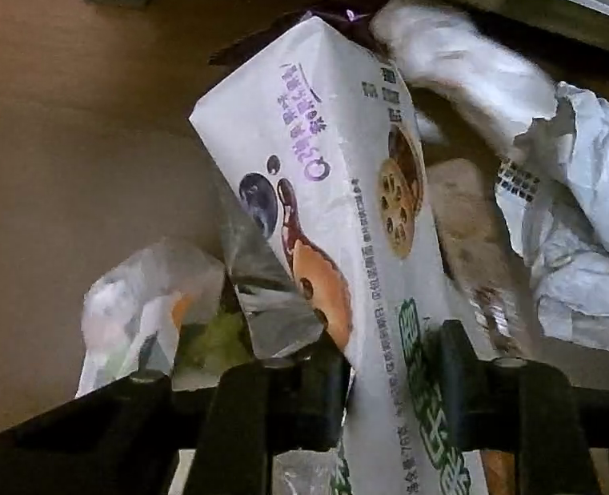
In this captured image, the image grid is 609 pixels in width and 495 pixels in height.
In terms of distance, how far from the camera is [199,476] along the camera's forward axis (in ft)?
0.23

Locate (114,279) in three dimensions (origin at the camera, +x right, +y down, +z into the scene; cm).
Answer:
(-8.1, 1.4, 24.7)

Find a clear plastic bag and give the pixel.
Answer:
(144, 307)

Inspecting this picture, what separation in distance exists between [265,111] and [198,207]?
0.13 metres

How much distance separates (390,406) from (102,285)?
0.17 meters

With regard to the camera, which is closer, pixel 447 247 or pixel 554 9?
pixel 554 9

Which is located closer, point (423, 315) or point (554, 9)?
point (423, 315)

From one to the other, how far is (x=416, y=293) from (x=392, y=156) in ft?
0.11

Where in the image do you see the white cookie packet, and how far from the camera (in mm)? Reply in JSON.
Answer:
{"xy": [336, 179], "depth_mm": 126}

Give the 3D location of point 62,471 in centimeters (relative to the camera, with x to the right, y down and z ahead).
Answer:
(-3.2, 2.9, 7.0)

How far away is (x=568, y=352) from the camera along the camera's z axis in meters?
0.28

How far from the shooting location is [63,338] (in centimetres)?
25.4

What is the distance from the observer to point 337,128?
127 mm

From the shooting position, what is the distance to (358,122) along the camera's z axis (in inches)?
5.15

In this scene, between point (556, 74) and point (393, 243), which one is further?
point (556, 74)

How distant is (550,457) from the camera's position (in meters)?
0.07

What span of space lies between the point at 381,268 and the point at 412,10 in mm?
163

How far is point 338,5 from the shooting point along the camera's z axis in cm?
26.7

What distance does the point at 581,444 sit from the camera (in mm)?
70
